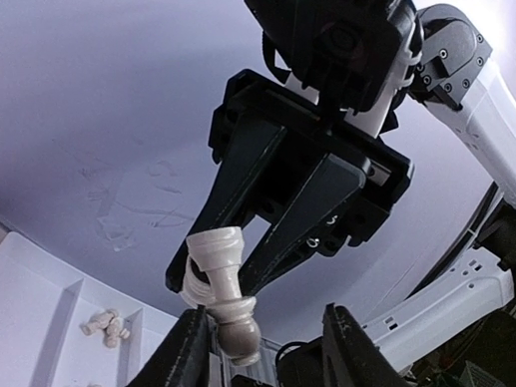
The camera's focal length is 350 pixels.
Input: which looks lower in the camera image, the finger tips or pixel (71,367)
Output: pixel (71,367)
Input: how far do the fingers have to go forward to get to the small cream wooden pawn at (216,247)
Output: 0.010 metres
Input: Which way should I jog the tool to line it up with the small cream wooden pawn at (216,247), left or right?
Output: left
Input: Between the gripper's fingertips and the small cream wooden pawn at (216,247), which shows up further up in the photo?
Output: the small cream wooden pawn at (216,247)
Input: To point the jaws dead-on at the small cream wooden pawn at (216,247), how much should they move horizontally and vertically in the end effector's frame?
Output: left: 0.013 metres; up: 0.021 metres
